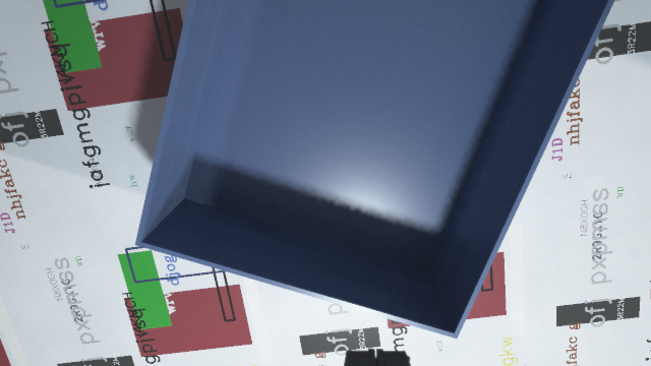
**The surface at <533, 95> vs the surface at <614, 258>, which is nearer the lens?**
the surface at <533, 95>

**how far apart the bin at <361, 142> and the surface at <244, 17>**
12 cm

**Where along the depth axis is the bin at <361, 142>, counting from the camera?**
34 cm

